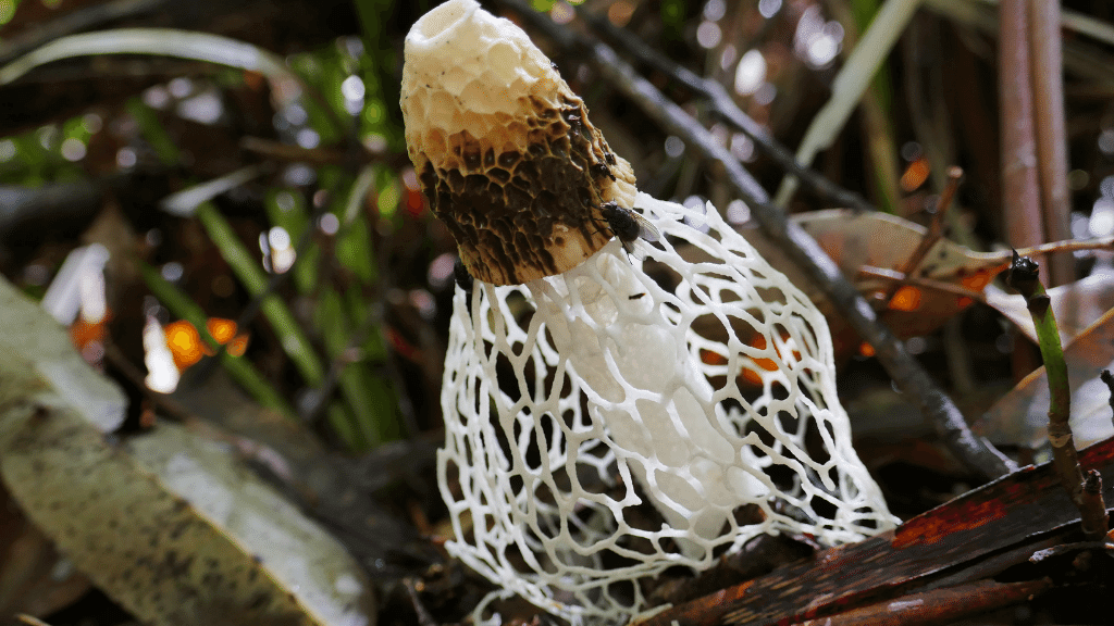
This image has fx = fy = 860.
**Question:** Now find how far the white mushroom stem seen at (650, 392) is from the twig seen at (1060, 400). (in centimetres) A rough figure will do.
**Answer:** Approximately 9 cm

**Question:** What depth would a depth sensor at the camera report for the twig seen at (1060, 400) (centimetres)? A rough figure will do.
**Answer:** Approximately 17 cm

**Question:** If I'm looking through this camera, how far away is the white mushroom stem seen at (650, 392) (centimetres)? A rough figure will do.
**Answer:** Approximately 23 cm

